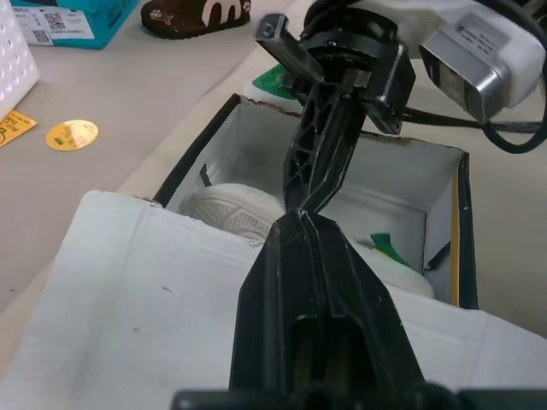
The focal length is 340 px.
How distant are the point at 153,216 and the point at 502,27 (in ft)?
0.56

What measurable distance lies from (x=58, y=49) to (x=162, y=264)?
0.36 m

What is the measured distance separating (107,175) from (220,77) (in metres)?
0.17

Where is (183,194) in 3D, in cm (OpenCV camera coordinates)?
(-5.2, -0.7, 19.5)

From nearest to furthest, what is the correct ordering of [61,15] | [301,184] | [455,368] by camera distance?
[455,368] → [301,184] → [61,15]

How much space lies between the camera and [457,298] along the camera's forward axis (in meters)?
0.15

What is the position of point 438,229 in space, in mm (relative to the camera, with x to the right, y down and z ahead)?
(110, 15, 224)

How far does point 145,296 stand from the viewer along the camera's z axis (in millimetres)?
155

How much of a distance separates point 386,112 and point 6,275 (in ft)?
0.74

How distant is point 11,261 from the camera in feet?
0.65

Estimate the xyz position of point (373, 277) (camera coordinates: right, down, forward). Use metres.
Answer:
(0.020, 0.015, 0.069)

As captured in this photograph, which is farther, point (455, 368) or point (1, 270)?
point (1, 270)

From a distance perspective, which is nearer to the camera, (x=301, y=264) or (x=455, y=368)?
(x=301, y=264)

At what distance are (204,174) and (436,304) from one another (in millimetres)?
155

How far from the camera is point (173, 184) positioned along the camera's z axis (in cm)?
18.8

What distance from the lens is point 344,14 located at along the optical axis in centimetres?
16.1

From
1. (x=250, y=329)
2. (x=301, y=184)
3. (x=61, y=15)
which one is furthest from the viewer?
(x=61, y=15)

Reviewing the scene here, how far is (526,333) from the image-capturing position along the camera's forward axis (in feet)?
0.43

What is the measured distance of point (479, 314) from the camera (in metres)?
0.14

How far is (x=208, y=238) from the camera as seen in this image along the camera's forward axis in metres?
0.15

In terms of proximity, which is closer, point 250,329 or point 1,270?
point 250,329

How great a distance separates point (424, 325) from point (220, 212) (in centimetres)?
11.7

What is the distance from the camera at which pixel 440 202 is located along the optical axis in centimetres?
23.5
